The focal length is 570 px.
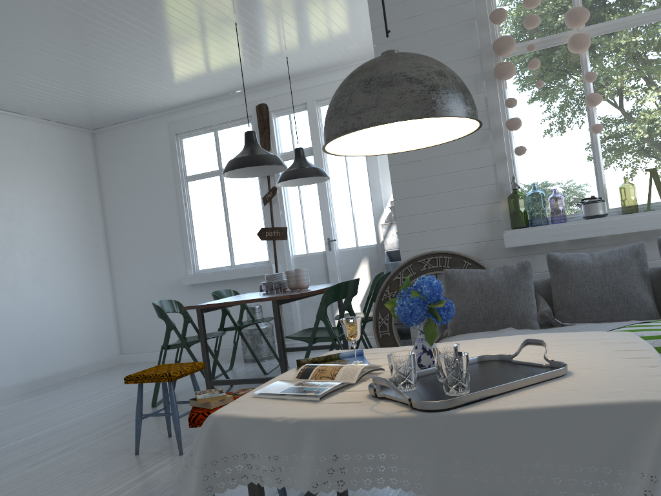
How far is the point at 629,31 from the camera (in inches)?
167

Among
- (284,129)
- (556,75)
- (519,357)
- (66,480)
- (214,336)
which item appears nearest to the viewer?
(519,357)

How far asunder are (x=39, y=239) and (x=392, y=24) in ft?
18.5

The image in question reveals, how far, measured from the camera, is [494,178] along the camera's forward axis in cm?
457

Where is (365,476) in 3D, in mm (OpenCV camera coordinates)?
(101, 627, 1648)

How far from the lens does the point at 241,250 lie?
8.17 meters

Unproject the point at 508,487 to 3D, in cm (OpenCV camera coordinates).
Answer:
(48, 61, 153)

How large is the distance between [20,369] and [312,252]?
4013 millimetres

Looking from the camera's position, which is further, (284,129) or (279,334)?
(284,129)

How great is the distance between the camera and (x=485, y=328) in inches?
156

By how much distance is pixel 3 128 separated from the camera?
24.5 ft

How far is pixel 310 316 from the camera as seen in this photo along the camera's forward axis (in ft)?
25.6

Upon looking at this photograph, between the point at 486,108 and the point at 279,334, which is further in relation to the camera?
the point at 279,334

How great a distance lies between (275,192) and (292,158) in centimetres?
58

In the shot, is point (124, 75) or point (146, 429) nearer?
point (146, 429)

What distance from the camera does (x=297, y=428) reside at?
1.71 m

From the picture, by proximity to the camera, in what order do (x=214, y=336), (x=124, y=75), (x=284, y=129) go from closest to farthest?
(x=214, y=336) < (x=124, y=75) < (x=284, y=129)

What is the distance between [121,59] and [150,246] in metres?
3.12

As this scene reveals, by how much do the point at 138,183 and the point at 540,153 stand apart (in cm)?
621

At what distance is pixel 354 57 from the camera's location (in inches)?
284

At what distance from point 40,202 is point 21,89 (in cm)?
166

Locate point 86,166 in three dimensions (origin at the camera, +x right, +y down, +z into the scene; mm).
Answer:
(-3733, -1400, 8769)

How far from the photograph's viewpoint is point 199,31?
5870 mm
